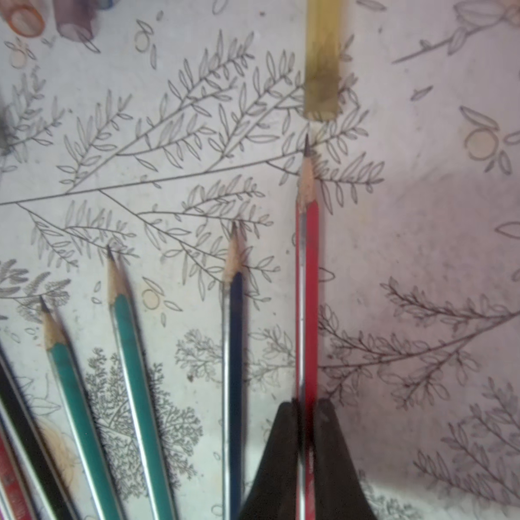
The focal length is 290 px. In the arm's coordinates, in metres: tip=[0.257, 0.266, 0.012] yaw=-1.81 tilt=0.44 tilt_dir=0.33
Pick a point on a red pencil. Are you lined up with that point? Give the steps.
Red pencil: at (1, 456)
Spot straight below the gripper: (309, 413)
Offset right in the picture ≈ -0.144 m
Offset up in the picture ≈ -0.040 m
Picture right, in the arm's axes = (cos(yaw), sin(yaw)) = (cos(-1.81), sin(-1.81)) = (-0.237, -0.972)
Picture up, in the arm's axes = (-sin(yaw), cos(yaw)) = (0.972, -0.237)
Move = offset right * picture right + offset up * picture up = -0.144 * (-0.237, -0.972) + (-0.040) * (0.972, -0.237) = (-0.005, 0.149) m
Goal = tip + move = (0.257, 0.266) + (-0.005, 0.149) = (0.252, 0.415) m
Distance to move = sqrt((-0.005)^2 + 0.149^2) = 0.149 m
Lined up (within 0.02 m)? 0.149 >= 0.02, so no
